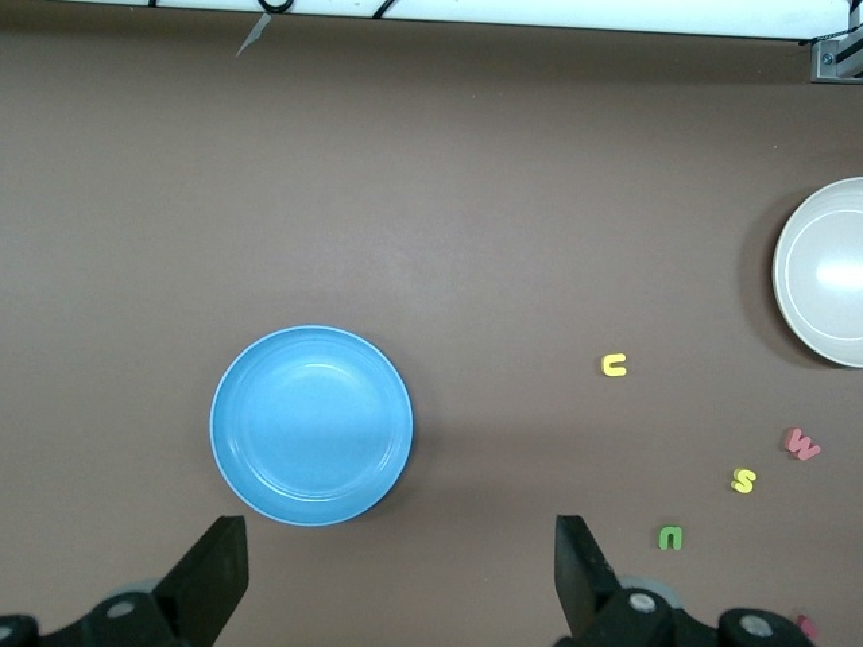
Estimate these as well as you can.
Measured left/right from the fingertips, the blue plate at (312,425) sits 11.6 cm left.
Along where the gripper points, the separation between its tips and the blue plate at (312,425) is 36.1 cm.
